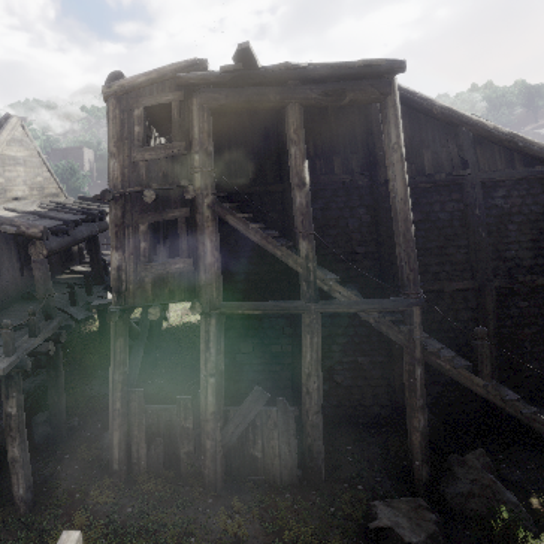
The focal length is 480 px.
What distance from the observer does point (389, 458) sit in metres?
13.2

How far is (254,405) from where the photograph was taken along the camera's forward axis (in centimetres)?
1178

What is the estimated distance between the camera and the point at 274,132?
1325cm

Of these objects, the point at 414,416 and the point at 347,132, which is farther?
the point at 347,132

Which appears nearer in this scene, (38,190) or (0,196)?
(0,196)

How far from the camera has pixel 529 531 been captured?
37.4 feet

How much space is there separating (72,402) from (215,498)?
17.4 ft

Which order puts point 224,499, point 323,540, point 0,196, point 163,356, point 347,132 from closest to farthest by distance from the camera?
point 323,540
point 224,499
point 347,132
point 0,196
point 163,356

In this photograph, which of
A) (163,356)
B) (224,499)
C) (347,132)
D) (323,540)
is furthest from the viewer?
(163,356)

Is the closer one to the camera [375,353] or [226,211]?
[226,211]

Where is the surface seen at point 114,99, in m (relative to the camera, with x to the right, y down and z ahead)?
(-3.83, -4.22, 10.80)

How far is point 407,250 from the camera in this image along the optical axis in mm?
11699

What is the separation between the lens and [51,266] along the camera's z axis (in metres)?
16.8

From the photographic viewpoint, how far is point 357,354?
558 inches

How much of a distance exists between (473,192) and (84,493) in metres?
12.5

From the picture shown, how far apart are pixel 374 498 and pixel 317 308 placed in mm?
4346

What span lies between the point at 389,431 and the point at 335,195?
6.52m

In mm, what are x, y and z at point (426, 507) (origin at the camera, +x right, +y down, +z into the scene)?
(3012, 4673, 11143)

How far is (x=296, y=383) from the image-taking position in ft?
46.0

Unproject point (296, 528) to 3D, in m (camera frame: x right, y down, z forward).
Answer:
(0.40, 5.23, 10.99)

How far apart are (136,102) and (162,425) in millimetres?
7867

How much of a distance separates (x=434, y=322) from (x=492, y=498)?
4.23 m

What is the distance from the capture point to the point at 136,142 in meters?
11.0
